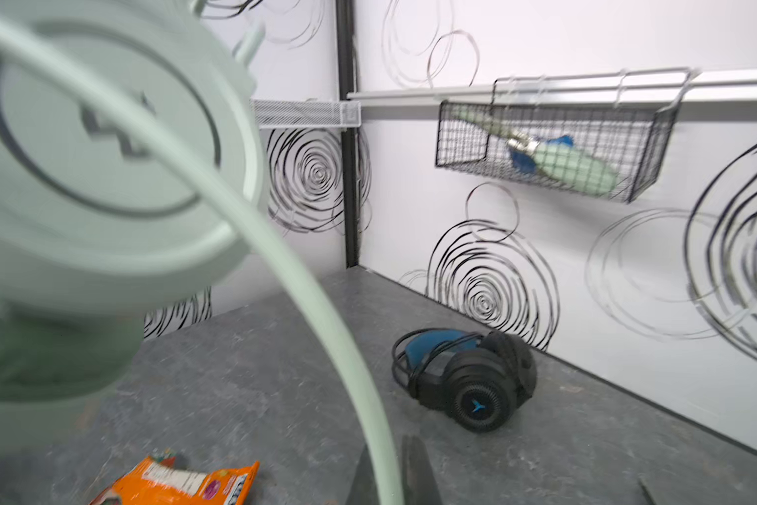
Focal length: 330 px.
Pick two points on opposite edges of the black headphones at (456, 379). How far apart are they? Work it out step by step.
Physical size ~ 22.0 cm
Opposite edges: (393, 376), (536, 384)
Size in pixels = sqrt((536 - 393)**2 + (384 - 376)**2) = 143 px
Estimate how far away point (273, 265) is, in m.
0.061
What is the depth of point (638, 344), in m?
0.541
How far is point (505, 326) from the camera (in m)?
0.710
